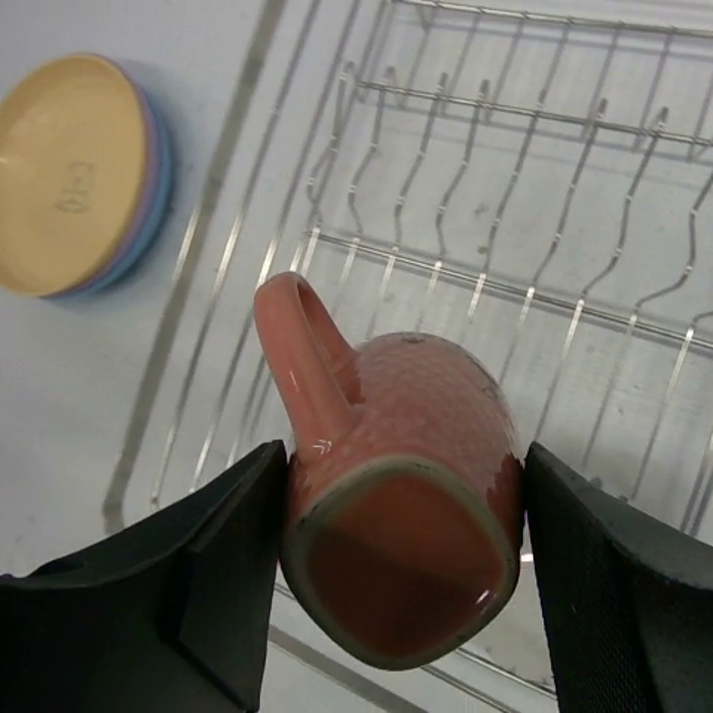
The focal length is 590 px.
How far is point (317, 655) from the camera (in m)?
0.40
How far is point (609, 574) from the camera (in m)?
0.07
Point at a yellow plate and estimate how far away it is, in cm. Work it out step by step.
Pixel: (61, 162)
Edges: (32, 294), (85, 55)
Size in the image = √((85 − 32)² + (294 − 55)²) = 245 px
Physical size ≈ 19.4 cm
Depth = focal length × physical size ÷ size in the image = 590 × 19.4 ÷ 245 = 46.7 cm
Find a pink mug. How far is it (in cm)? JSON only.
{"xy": [404, 523], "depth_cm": 11.3}
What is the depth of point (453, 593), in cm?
11.9
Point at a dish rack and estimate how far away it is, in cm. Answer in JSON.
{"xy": [580, 192], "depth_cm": 36.5}
